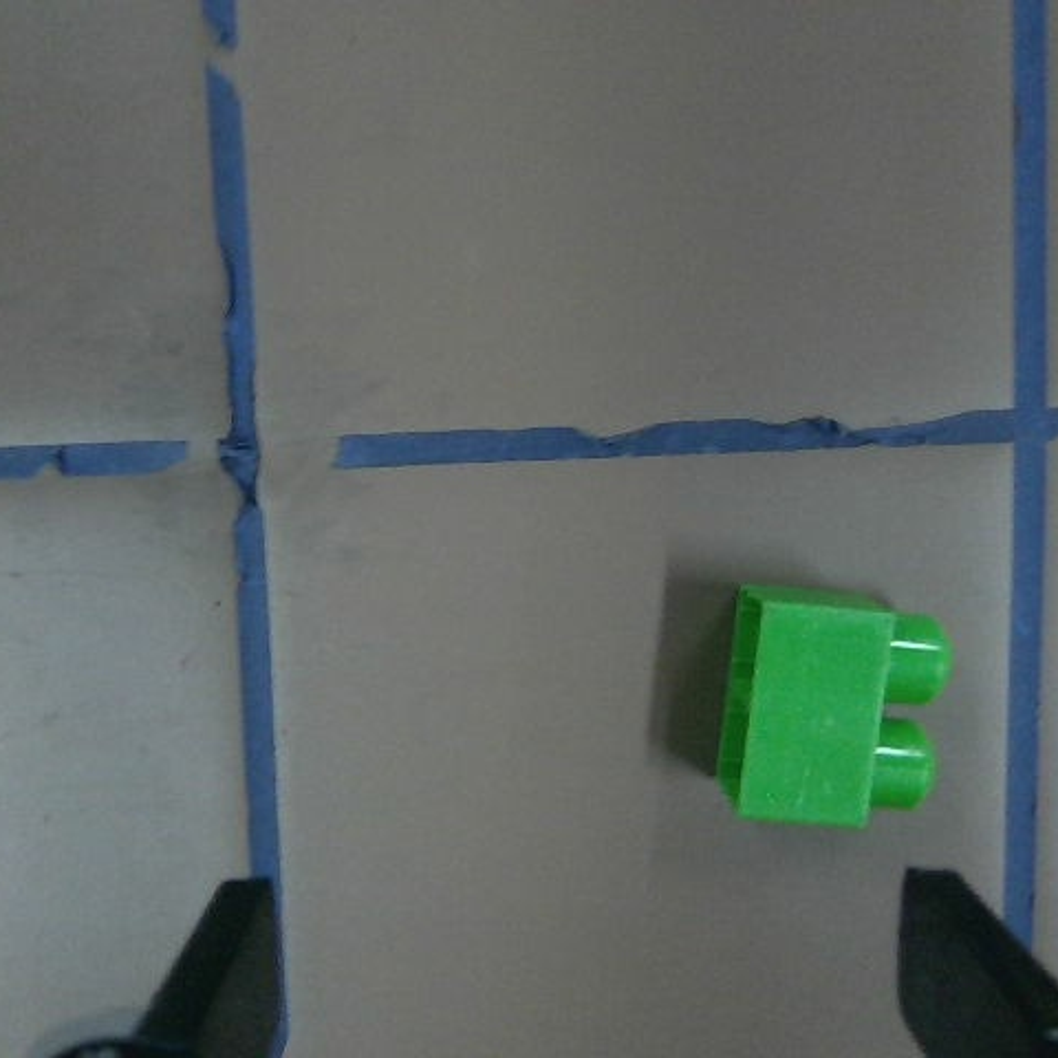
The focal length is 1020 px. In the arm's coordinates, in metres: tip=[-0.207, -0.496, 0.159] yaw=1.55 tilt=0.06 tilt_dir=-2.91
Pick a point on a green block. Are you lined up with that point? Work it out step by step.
Green block: at (814, 750)
Going straight down, the gripper lands at: (556, 697)
Offset right in the picture ≈ 0.072 m
Offset up in the picture ≈ -0.010 m
Picture right, in the arm's axes = (cos(yaw), sin(yaw)) = (cos(1.55), sin(1.55)) = (0.021, 1.000)
Picture up, in the arm's axes = (-sin(yaw), cos(yaw)) = (-1.000, 0.021)
Move = offset right × picture right + offset up × picture up = 0.072 × (0.021, 1.000) + (-0.010) × (-1.000, 0.021) = (0.012, 0.072) m
Goal = tip + move = (-0.207, -0.496) + (0.012, 0.072) = (-0.195, -0.424) m
Length of the move = √(0.012² + 0.072²) = 0.073 m
Lined up (within 0.02 m)? 0.073 ≥ 0.02, so no
